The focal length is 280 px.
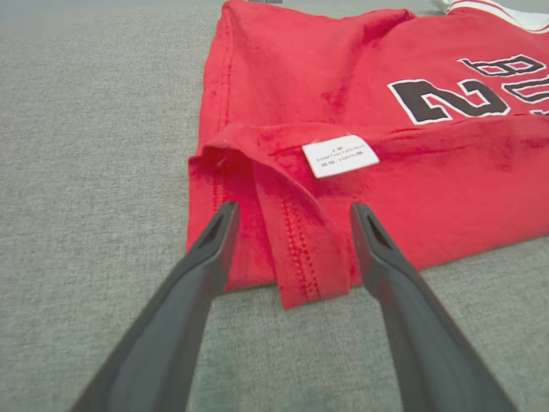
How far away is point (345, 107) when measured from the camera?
0.178 m

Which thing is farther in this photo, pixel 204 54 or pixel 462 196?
pixel 204 54

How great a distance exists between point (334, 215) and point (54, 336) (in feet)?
0.401

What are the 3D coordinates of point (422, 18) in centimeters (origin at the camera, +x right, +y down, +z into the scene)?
(13.5, -17.2, 24.0)

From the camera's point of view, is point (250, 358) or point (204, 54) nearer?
point (250, 358)

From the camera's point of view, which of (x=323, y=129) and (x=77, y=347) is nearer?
(x=77, y=347)

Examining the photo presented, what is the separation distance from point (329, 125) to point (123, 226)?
0.113 metres

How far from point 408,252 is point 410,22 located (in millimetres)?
222

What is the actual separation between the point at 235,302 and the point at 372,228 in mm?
63

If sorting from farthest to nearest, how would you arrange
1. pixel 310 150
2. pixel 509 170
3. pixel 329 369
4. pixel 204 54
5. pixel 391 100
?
pixel 204 54, pixel 391 100, pixel 509 170, pixel 310 150, pixel 329 369

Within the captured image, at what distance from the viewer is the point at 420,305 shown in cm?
6.6

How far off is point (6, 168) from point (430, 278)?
0.218 m

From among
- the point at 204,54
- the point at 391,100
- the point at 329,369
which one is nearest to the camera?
the point at 329,369

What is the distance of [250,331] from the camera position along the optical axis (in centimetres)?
11.0

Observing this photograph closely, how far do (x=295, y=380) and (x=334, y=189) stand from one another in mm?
83

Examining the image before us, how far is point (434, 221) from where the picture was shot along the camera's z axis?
133 millimetres

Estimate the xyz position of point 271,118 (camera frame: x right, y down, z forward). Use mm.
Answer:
(-2, -52, 163)

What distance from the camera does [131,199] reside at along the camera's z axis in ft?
0.452

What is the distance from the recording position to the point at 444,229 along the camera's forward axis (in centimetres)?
13.1

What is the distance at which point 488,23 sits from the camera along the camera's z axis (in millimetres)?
243

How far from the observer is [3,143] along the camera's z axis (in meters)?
0.157

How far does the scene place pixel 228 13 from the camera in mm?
228

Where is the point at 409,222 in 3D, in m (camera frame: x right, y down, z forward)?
(0.066, 0.008, 0.134)
